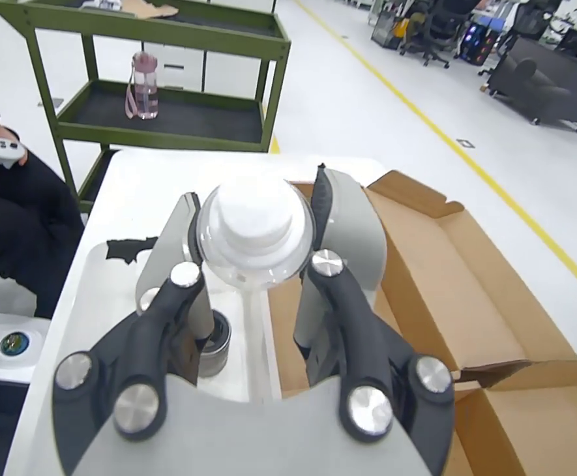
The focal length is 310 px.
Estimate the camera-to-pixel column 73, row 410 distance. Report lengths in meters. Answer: Approximately 0.06 m.
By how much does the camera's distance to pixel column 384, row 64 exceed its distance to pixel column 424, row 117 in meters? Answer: Approximately 0.75 m.
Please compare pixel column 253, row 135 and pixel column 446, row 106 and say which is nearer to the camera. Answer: Pixel column 253, row 135.
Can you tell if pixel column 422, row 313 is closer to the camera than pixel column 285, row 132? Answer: Yes.
